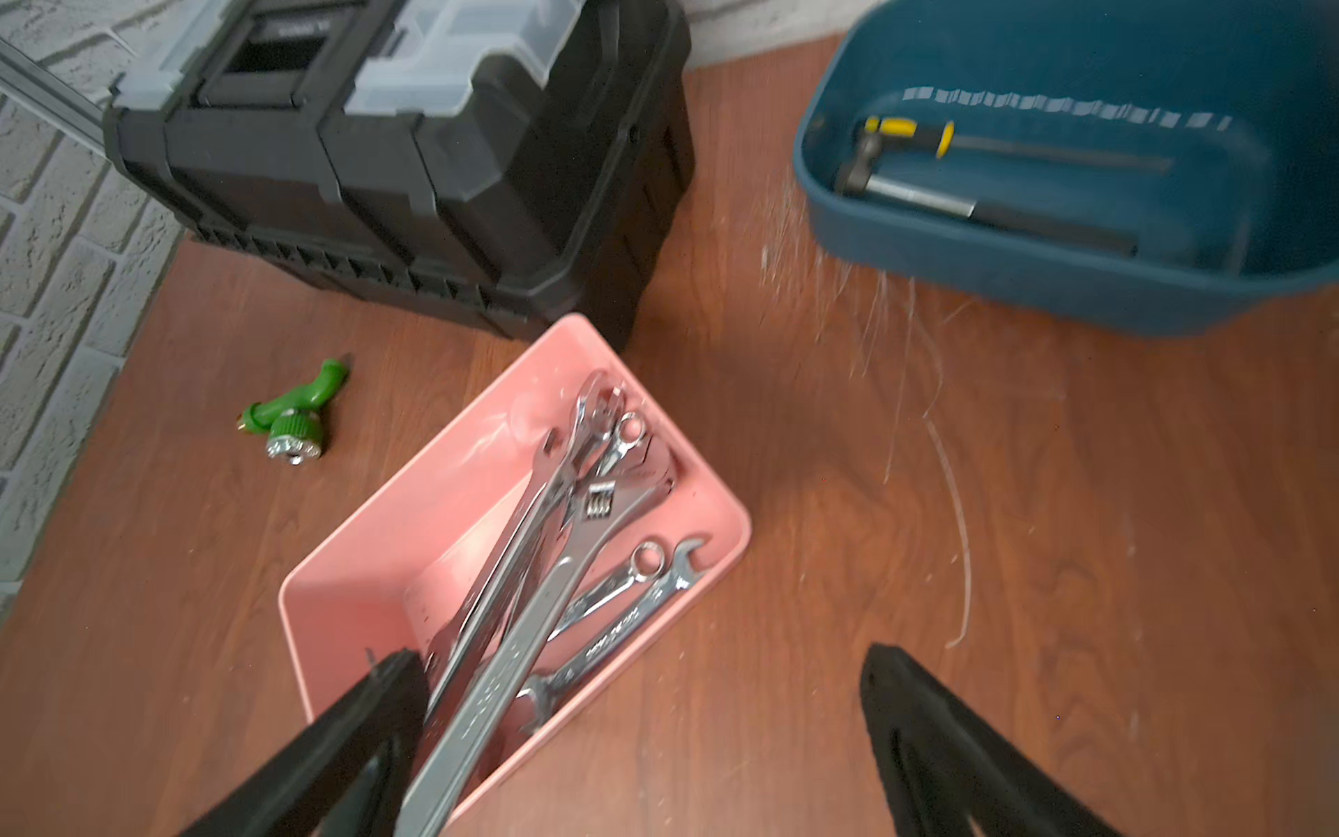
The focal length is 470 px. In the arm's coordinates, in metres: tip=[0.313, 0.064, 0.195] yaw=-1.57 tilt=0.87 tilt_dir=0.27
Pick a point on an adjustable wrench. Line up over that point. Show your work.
Adjustable wrench: at (539, 616)
Spot straight below the gripper: (756, 636)
Gap right in the picture ~ -0.107 m
Gap up in the picture ~ 0.009 m
Picture right, in the arm's axes = (cos(yaw), sin(yaw)) = (cos(-1.57), sin(-1.57)) = (0.001, -1.000)
Picture up, in the arm's axes = (-sin(yaw), cos(yaw)) = (1.000, 0.001)
Move = gap right * picture right + gap up * picture up = -0.107 * (0.001, -1.000) + 0.009 * (1.000, 0.001) = (0.009, 0.107) m
New position = tip + move = (0.313, 0.064) + (0.009, 0.107) = (0.322, 0.171) m
Distance to move = sqrt(0.009**2 + 0.107**2) = 0.107 m
Lined up to begin with (within 0.02 m)? 0.107 >= 0.02, so no
